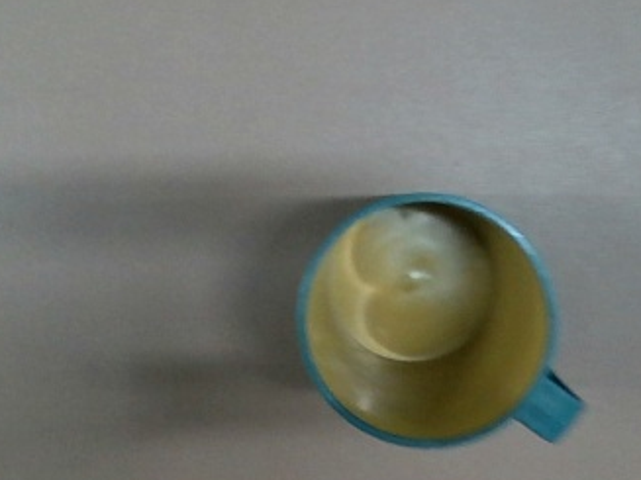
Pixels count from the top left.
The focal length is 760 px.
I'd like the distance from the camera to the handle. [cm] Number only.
26.1
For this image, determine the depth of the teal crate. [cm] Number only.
not visible
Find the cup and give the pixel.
column 428, row 320
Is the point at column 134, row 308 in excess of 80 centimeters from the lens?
no
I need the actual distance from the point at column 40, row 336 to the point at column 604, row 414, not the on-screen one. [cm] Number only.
25.6
